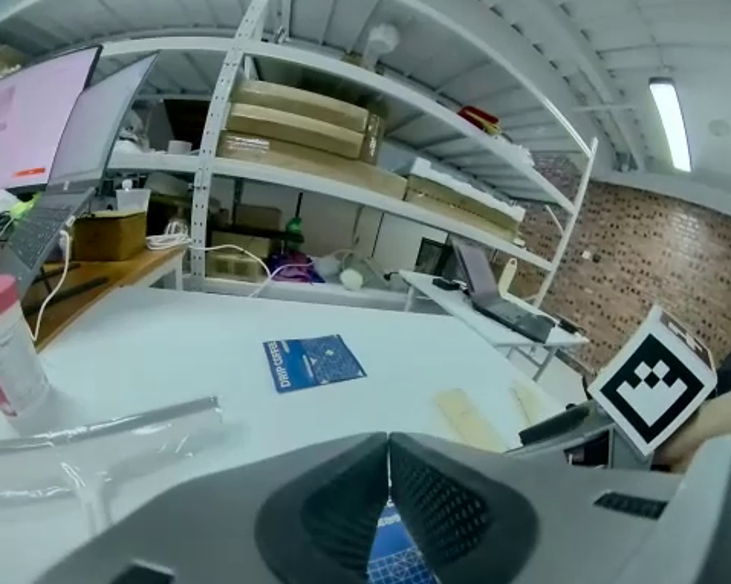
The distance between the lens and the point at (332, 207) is 2841 mm.
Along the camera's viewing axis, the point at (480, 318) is 728 mm out.
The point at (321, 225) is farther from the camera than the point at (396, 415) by 2629 mm.
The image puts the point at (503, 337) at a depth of 606 mm.
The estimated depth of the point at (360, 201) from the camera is 922 mm.
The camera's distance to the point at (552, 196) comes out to 1232 mm.
